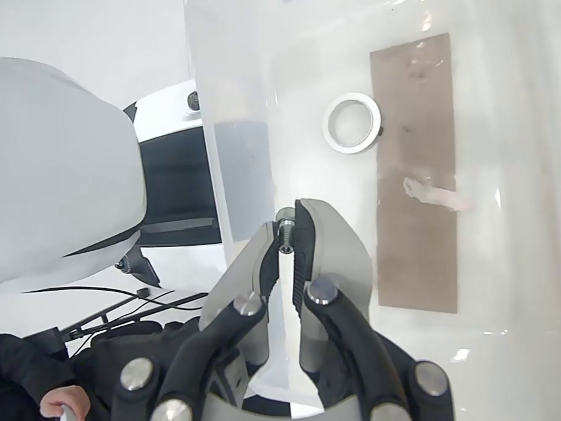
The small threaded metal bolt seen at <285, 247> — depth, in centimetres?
About 12.7 centimetres

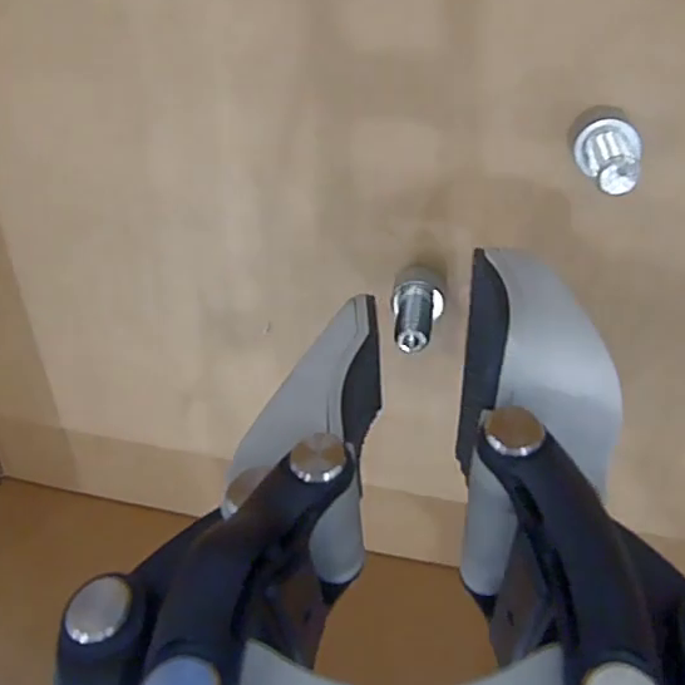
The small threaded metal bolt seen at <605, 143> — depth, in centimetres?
About 10.9 centimetres

